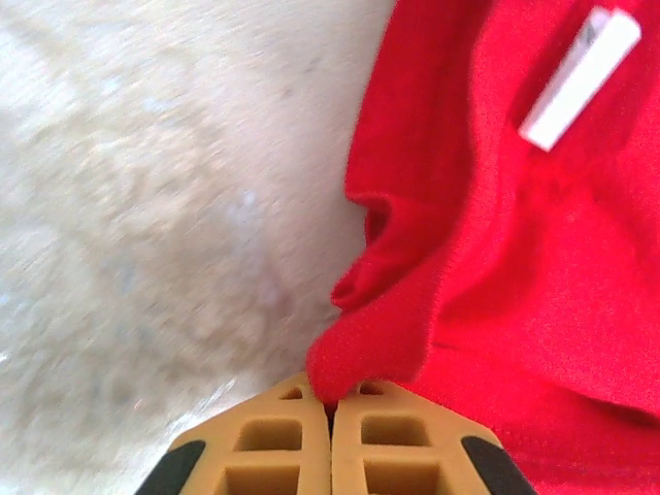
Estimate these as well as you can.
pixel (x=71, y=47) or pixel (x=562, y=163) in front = pixel (x=71, y=47)
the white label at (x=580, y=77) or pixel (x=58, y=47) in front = pixel (x=58, y=47)
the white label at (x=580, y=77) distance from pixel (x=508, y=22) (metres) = 0.026
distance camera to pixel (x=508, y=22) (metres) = 0.106
